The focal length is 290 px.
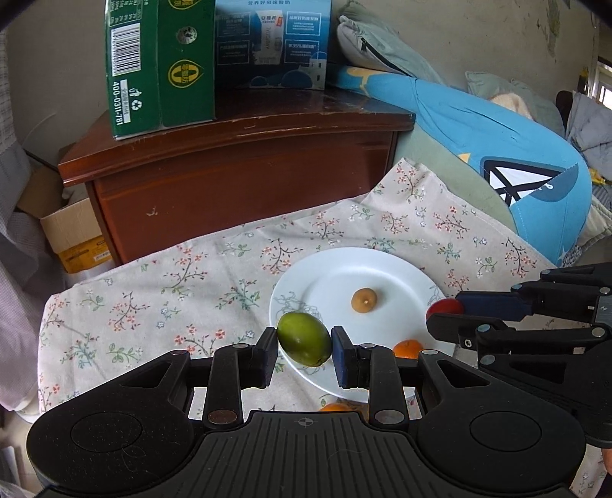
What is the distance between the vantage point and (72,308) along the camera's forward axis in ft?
0.871

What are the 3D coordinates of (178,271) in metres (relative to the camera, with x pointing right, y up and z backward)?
(-0.161, -0.008, -0.333)

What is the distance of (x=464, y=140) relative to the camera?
0.328 meters

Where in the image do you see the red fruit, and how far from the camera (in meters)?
(445, 307), 0.170 meters

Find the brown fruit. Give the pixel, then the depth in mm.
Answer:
[363, 300], 293 mm

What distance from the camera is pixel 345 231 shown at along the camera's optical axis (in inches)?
16.51

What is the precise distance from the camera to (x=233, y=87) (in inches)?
18.72

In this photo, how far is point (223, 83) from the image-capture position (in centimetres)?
46.8

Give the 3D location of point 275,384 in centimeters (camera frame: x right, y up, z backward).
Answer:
(-2.8, -10.8, -24.2)

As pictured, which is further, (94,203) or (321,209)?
(321,209)

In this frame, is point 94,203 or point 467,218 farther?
point 467,218

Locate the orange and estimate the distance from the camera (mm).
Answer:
(407, 349), 245 mm

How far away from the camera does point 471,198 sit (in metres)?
0.354

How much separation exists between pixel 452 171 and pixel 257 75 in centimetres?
39.8

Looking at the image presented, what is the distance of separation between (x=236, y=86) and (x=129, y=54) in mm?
334

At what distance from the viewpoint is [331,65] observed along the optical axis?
1.752 feet

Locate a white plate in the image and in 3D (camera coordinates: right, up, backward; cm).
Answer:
(344, 276), at (4.5, -1.4, -34.6)

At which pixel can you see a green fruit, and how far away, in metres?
(303, 338), 0.140 metres

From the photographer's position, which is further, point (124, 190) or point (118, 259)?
point (118, 259)

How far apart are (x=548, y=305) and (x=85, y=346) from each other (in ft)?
1.358

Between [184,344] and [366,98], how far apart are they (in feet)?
1.576

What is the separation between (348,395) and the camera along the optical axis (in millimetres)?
225
